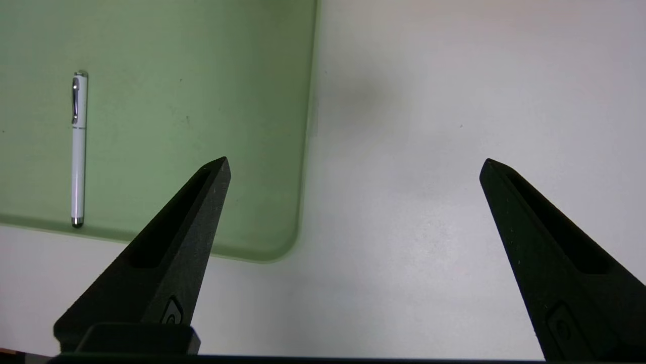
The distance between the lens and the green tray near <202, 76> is twenty-eight centimetres.
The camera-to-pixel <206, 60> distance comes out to twenty-eight centimetres.
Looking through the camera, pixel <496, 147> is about twenty-six centimetres away.
